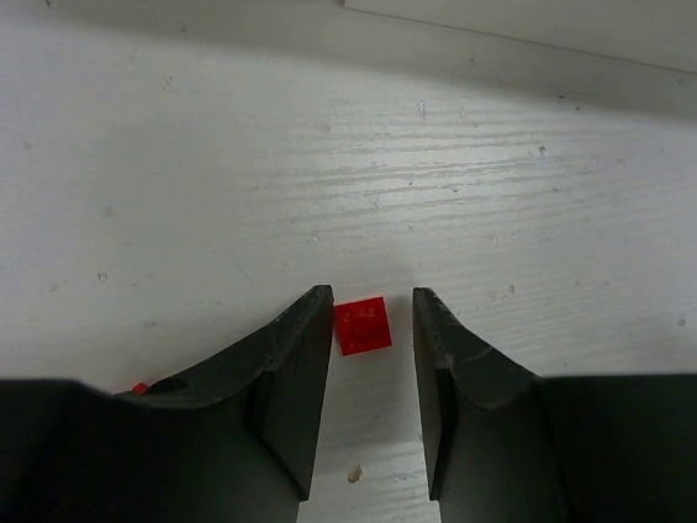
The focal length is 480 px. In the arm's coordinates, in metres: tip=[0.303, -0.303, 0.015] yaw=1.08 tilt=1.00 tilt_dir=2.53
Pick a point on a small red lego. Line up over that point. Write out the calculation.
Small red lego: at (360, 321)
Going straight down, the gripper lands at: (376, 297)
Offset right in the image: about -0.005 m
Offset up in the image: about -0.007 m
Image right, in the arm's axes = (cos(yaw), sin(yaw)) = (cos(1.08), sin(1.08)) = (0.471, 0.882)
Image up, in the arm's axes = (-sin(yaw), cos(yaw)) = (-0.882, 0.471)
Move = offset right * image right + offset up * image up = -0.005 * (0.471, 0.882) + (-0.007) * (-0.882, 0.471) = (0.004, -0.008) m
Goal = tip + move = (0.303, -0.303) + (0.004, -0.008) = (0.307, -0.311) m
Distance to move = sqrt(0.004^2 + (-0.008)^2) = 0.009 m
Lined up before moving (within 0.02 m)? 0.009 < 0.02, so yes
